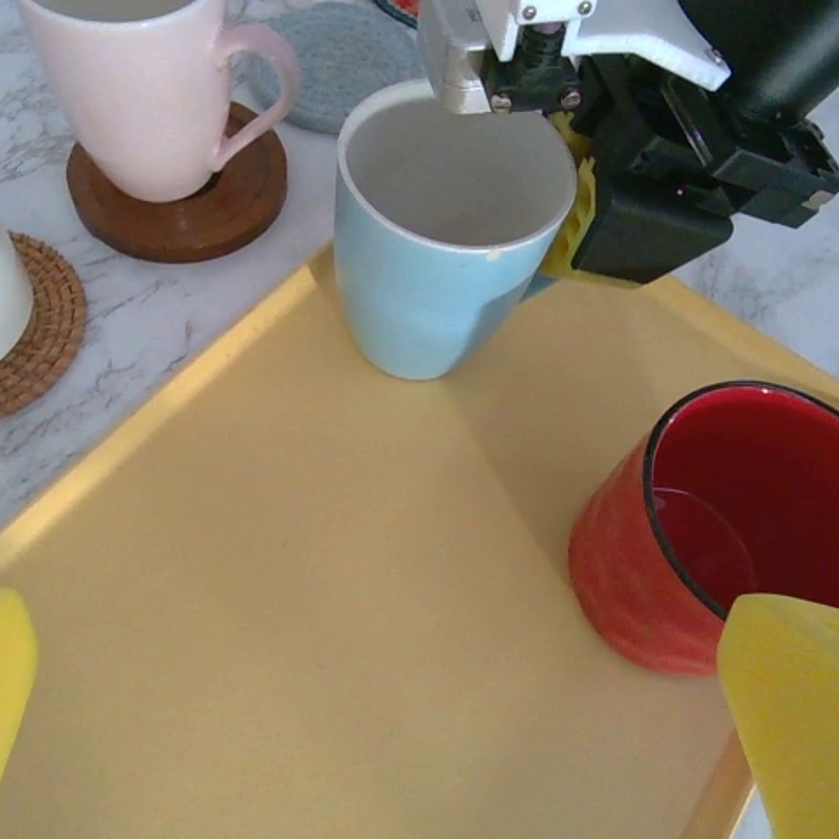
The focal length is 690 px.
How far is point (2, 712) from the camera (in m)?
0.089
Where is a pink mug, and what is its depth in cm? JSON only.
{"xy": [145, 88], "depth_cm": 26.5}
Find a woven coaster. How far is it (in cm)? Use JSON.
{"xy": [23, 332], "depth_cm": 30.2}
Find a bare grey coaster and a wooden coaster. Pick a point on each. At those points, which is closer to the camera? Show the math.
Bare grey coaster: pixel (338, 62), depth ≈ 40.1 cm
Wooden coaster: pixel (189, 201), depth ≈ 33.9 cm
Comparison: 33.9 < 40.1
Closer to the camera: wooden coaster
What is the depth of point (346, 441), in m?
0.296
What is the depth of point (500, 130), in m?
0.250
